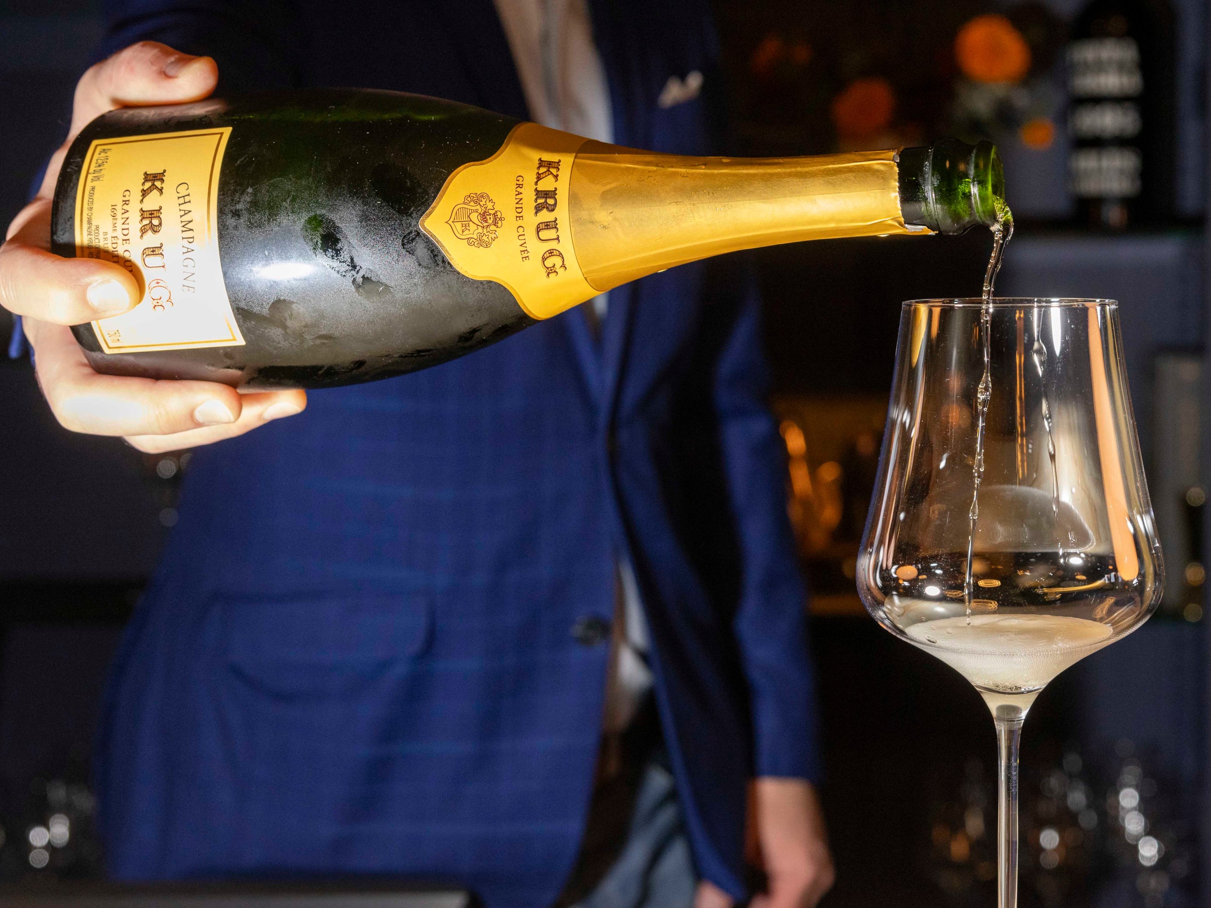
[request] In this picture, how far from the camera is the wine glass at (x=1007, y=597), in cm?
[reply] 70.5 centimetres
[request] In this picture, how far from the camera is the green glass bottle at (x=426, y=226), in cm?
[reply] 84.8 centimetres
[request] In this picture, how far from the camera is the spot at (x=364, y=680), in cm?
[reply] 117.8 centimetres
